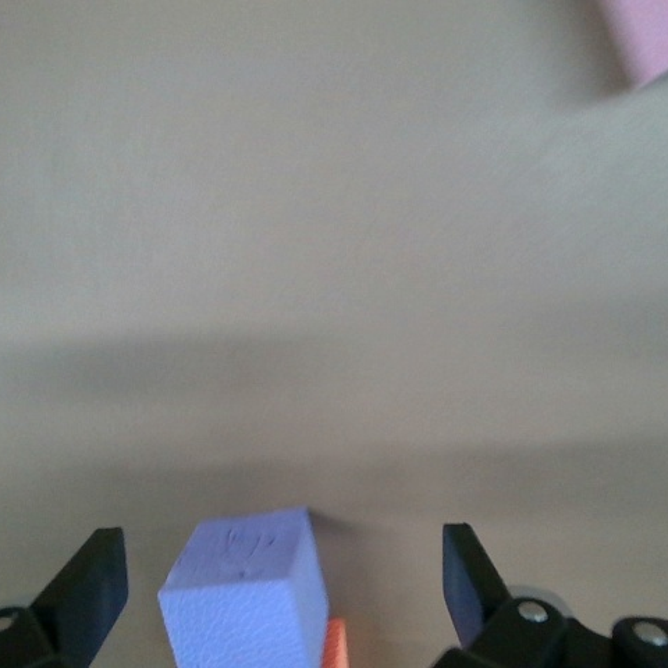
so is the pink block at (660, 34) left of the tool tip or what Answer: no
Do you need to move left to be aligned with the purple block at (242, 599)? Answer: yes
Is the pink block at (660, 34) beyond where the jaws end up after a 4.2 cm advance along their pointing direction? Answer: yes
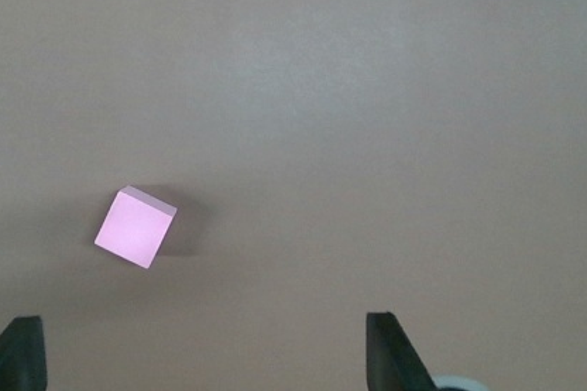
so is the pink block left of the tool tip or what Answer: yes
Is the pink block beyond where the jaws end up after a 20 cm advance along their pointing direction? Answer: yes
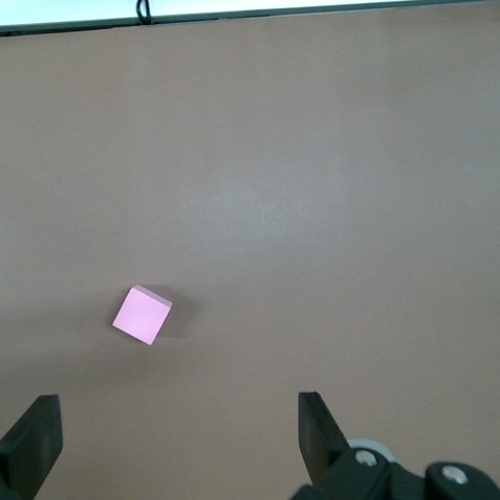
so is the pink block left of the tool tip or what Answer: yes
Is the pink block beyond where the jaws end up after a 27 cm advance along their pointing direction? Answer: yes
